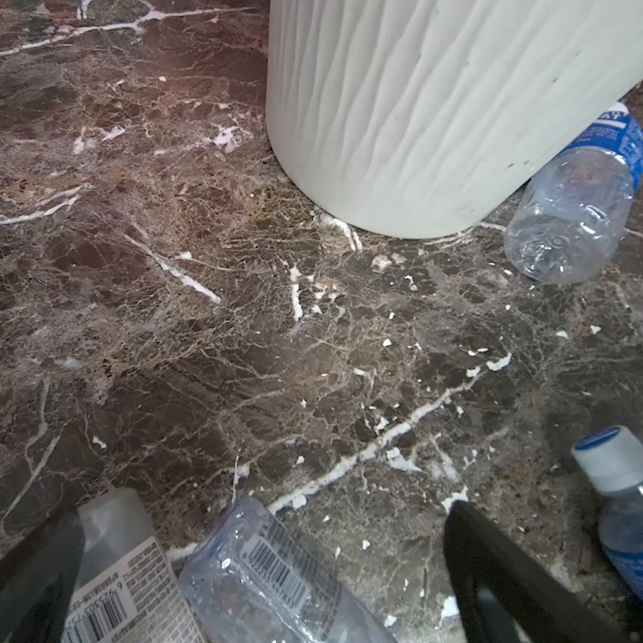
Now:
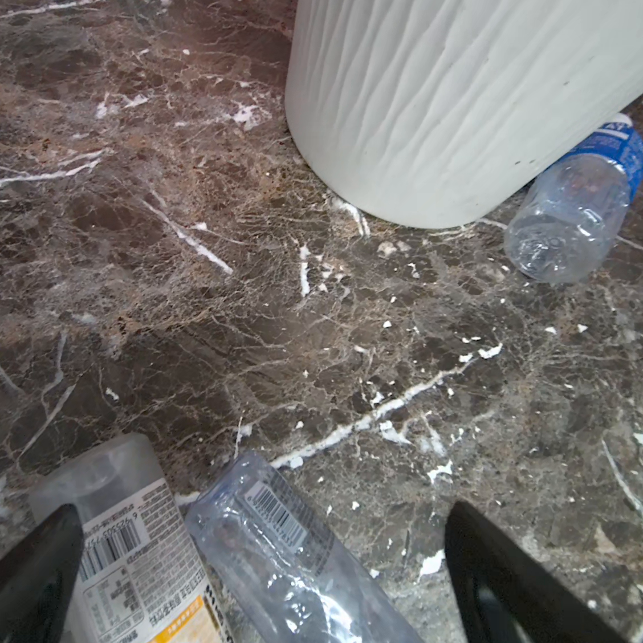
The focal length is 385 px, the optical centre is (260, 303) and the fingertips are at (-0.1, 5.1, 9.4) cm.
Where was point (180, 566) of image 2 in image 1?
[172, 639]
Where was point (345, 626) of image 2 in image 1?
out of view
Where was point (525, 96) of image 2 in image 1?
[512, 97]
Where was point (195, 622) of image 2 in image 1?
out of view
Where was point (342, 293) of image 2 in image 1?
[337, 314]
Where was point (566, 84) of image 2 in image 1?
[555, 81]
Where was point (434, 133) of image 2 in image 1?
[419, 142]
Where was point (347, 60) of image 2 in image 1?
[322, 73]
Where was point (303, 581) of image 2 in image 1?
[312, 636]
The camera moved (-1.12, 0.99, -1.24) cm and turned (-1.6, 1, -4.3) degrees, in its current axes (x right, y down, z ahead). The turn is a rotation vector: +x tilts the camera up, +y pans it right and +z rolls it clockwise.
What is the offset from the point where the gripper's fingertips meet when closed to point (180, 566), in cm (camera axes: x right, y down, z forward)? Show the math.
Match in image 1: (172, 639)
Lens distortion: small
Corrected for the turn = (172, 639) rotated by (1.6, -1, 4.3) degrees = (143, 614)
Shift in y = 614 - 566 = 48 px
Pixels from centre = 614 - 303 = 311 px
Depth = (focal length * move down - pixels from centre * move ahead) / shift = (385 * 0.99 - 311 * (-1.24)) / 48 = (381.15 - (-385.64)) / 48 = 766.79 / 48 = 16.0 cm
Right of the camera ~ -3.3 cm
Down from the camera ~ 10.2 cm
From the fingertips = (right, down, depth) - fingertips = (-3.3, 10.2, 16.0) - (-0.1, 5.1, 9.4) = (-3.2, 5.1, 6.6) cm
Would the fingertips close on that exact spot? no
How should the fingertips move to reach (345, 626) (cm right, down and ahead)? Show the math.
Match in image 1: out of view, so can't triangulate
Depth ~ 16.3 cm
Right of the camera ~ 3.6 cm
Down from the camera ~ 12.8 cm
From the fingertips = (right, down, depth) - fingertips = (3.6, 12.8, 16.3) - (-0.1, 5.1, 9.4) = (3.7, 7.7, 6.9) cm
Would the fingertips close on that exact spot? no
